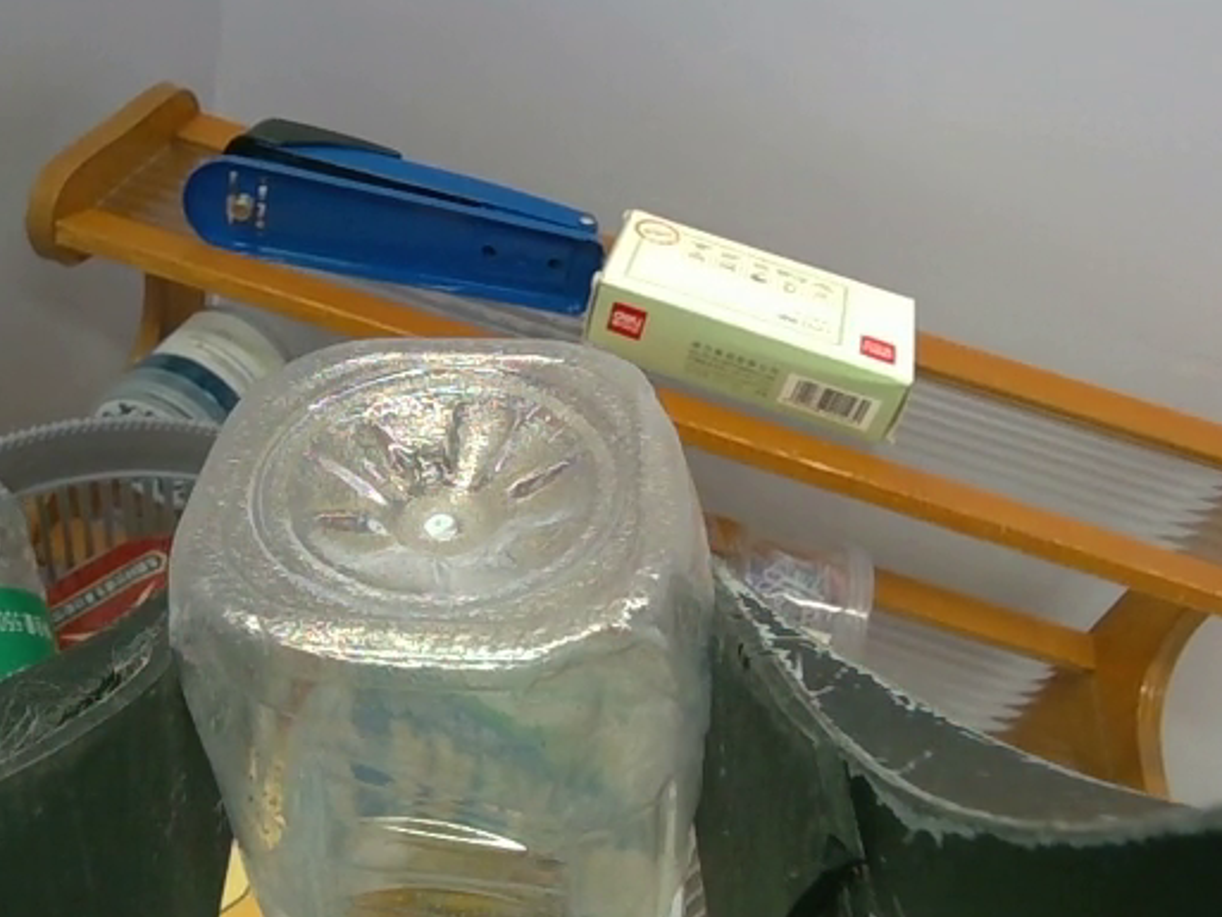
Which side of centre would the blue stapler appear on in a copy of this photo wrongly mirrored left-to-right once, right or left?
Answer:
Right.
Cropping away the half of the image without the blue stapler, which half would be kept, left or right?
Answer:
Left.
